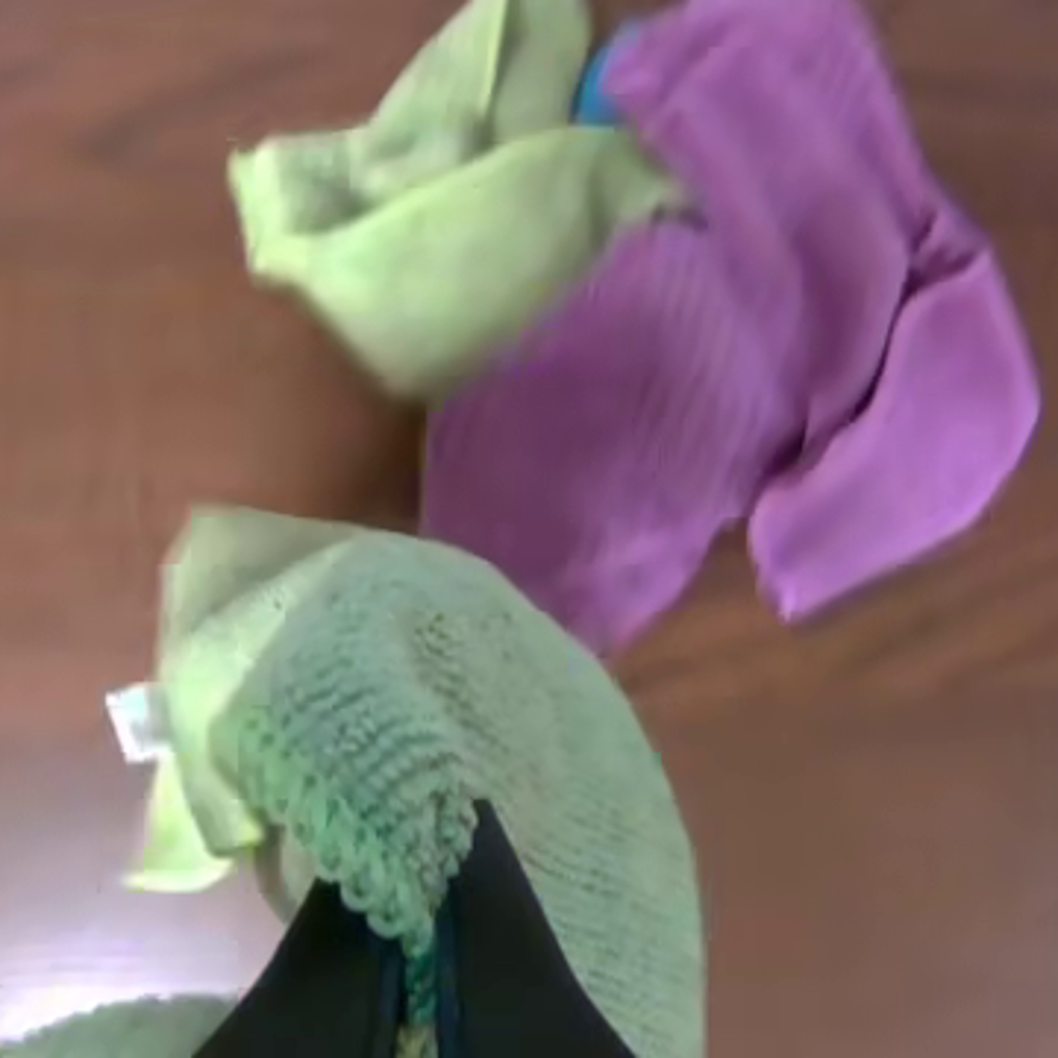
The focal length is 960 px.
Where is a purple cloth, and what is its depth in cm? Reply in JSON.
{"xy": [774, 371], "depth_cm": 31.5}
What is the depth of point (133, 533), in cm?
38.7
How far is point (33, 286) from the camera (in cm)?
40.3
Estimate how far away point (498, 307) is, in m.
0.32
